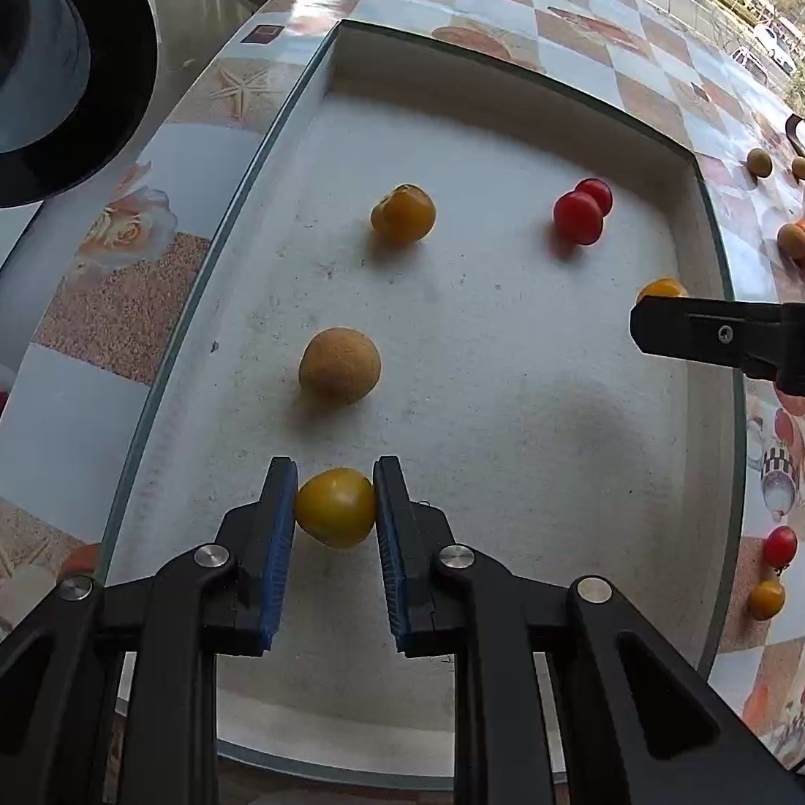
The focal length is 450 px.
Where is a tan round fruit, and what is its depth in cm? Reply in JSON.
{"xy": [341, 360], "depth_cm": 13.1}
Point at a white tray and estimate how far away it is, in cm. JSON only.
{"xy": [569, 453], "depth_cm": 14.8}
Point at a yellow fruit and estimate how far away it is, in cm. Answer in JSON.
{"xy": [337, 502], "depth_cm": 10.8}
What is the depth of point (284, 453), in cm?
14.3
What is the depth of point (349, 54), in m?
0.195
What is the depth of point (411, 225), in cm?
15.8
